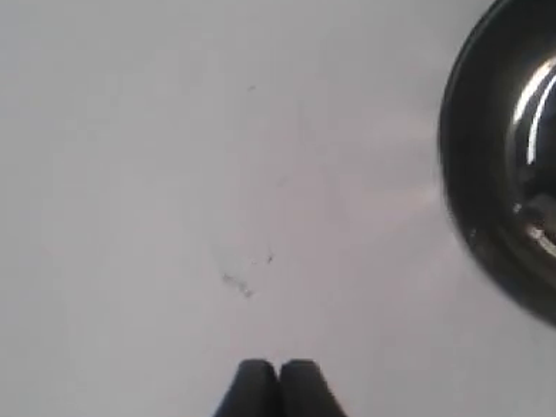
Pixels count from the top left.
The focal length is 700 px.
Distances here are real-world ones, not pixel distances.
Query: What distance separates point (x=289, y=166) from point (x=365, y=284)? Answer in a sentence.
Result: My estimate is 58 mm.
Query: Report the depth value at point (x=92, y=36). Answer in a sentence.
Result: It's about 311 mm away.
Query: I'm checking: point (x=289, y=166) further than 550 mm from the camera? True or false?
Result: false
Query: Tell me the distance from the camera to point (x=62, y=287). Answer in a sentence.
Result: It's 295 mm away.
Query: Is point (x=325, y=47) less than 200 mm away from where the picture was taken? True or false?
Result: false
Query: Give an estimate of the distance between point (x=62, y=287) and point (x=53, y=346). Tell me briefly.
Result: approx 24 mm
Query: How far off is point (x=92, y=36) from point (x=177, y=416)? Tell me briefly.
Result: Somewhere around 167 mm.
